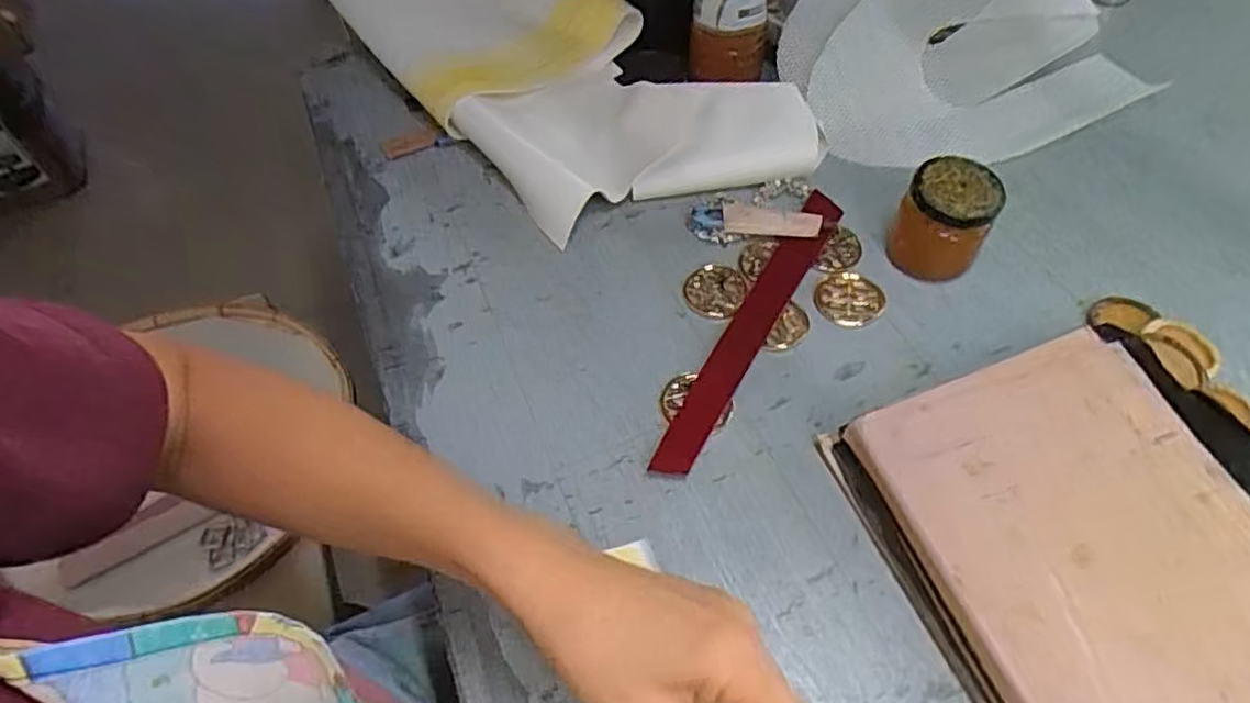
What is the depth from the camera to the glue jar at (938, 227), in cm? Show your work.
Opposite edges: (974, 160), (915, 279)
Real size parallel to the image plane: about 9.0 cm
Apparent size = sqrt((974 - 915)^2 + (279 - 160)^2) = 133 px
Focal length: about 730 px
Distance from the camera = focal length * real size / apparent size = 730 * 9.0 / 133 = 49.4 cm
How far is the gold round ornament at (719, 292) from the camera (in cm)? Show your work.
Opposite edges: (681, 287), (749, 287)
Real size parallel to the image plane: about 4.8 cm
Apparent size = 749 - 681 = 68 px
Distance from the camera = focal length * real size / apparent size = 730 * 4.8 / 68 = 51.5 cm
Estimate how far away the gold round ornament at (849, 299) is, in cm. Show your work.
Opposite edges: (812, 299), (886, 299)
Real size parallel to the image plane: about 5.1 cm
Apparent size = 886 - 812 = 74 px
Distance from the camera = focal length * real size / apparent size = 730 * 5.1 / 74 = 50.3 cm
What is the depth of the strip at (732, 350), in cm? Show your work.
Opposite edges: (829, 197), (661, 475)
Real size parallel to the image plane: about 22.0 cm
Apparent size = sqrt((829 - 661)^2 + (475 - 197)^2) = 325 px
Distance from the camera = focal length * real size / apparent size = 730 * 22.0 / 325 = 49.4 cm
